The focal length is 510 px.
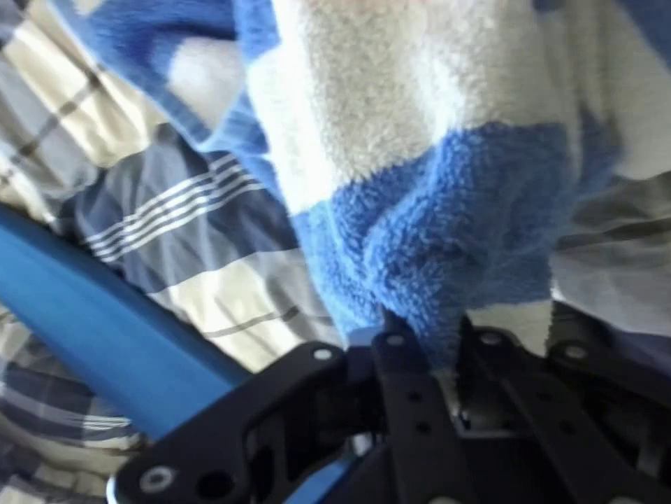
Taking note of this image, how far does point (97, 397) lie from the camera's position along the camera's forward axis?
2.858ft

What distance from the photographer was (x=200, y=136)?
347 millimetres

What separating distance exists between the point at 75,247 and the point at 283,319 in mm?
330

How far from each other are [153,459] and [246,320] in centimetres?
49.0

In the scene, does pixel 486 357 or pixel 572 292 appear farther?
pixel 572 292

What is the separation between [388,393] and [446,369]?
44 millimetres

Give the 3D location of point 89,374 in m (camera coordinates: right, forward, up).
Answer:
(-0.406, 0.834, -0.202)

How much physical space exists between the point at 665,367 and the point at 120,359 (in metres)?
0.668

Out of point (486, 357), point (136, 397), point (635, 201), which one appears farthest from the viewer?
point (136, 397)

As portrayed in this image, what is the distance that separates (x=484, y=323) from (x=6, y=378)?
0.938 metres

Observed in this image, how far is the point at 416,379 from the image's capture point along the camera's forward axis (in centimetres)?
10.4

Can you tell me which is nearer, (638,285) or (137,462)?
(137,462)

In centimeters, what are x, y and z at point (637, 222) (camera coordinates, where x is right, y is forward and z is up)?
(17.5, 30.2, 1.7)

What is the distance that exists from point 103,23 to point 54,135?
27.9cm

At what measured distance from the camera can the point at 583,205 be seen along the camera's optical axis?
312 millimetres

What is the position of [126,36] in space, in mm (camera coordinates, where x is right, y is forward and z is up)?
(-132, 320, 136)

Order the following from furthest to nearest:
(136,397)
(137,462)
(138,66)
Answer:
1. (136,397)
2. (138,66)
3. (137,462)

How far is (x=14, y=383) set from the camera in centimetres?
84.9

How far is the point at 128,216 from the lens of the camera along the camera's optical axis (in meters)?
0.564

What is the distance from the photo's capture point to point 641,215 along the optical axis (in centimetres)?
29.9

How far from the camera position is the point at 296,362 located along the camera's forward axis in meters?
0.116

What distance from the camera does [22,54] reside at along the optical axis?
0.497 meters
